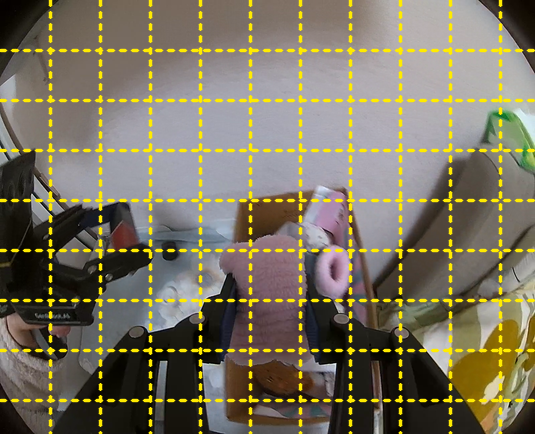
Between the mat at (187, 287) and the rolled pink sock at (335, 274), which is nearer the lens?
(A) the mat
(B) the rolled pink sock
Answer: B
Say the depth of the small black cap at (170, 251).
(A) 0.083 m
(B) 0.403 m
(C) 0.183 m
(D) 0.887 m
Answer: B
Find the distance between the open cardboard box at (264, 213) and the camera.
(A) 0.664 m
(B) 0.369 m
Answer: B
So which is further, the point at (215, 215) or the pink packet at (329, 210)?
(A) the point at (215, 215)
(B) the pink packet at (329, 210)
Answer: A
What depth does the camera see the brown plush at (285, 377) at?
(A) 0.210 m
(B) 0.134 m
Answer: A
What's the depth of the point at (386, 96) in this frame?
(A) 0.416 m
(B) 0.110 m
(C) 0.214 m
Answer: C
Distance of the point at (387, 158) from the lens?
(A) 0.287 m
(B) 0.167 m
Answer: A
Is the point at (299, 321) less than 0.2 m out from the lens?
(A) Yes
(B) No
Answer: A
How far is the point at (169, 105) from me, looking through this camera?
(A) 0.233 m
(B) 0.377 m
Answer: A
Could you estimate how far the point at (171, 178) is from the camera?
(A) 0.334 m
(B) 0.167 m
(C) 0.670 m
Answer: A
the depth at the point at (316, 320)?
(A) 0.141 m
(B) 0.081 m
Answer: B
